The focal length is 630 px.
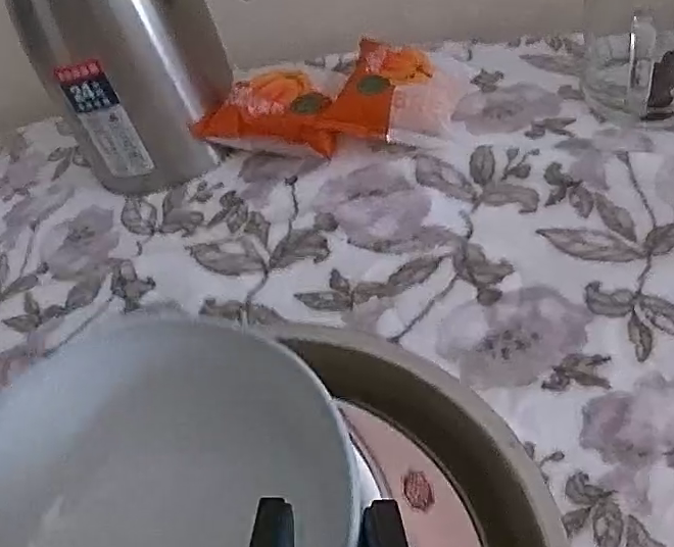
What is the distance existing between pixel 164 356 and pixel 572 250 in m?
0.248

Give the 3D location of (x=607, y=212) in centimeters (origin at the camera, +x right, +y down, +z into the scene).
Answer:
(15.5, -3.8, 33.8)

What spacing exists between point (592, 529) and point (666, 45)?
0.284 m

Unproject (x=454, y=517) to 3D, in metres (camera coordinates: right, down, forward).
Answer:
(0.041, 0.082, 0.198)

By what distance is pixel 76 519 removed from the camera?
5.54 inches

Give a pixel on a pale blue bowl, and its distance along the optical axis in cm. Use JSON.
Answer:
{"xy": [141, 480], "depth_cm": 14.4}

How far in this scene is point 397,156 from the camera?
0.399 metres

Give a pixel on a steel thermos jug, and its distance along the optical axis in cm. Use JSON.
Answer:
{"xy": [110, 32], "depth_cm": 34.8}

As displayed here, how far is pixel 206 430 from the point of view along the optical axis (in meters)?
0.145

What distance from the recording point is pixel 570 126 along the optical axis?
1.289 ft

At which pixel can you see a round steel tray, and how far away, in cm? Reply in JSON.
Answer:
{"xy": [520, 501], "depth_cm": 19.0}

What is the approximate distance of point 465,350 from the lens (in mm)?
300

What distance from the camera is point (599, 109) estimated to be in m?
0.397

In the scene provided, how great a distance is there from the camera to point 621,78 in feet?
1.195

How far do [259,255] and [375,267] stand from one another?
70 millimetres

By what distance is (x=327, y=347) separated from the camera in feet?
0.796

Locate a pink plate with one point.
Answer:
(406,501)

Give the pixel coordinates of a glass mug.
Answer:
(641, 32)

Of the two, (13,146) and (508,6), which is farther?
(13,146)

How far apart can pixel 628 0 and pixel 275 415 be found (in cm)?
32.7

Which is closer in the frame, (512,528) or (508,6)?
(512,528)

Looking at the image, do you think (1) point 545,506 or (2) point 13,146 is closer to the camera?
(1) point 545,506
